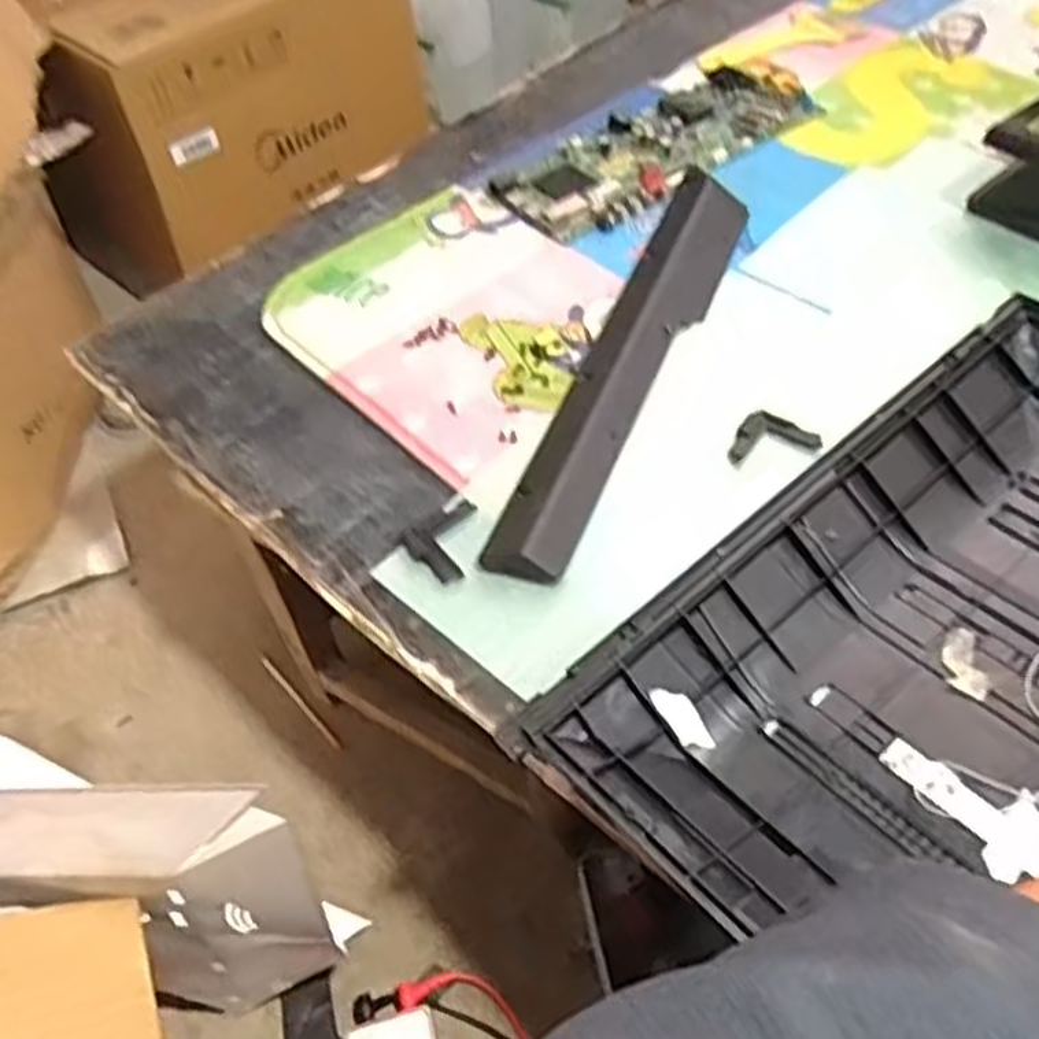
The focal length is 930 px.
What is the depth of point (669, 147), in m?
0.750
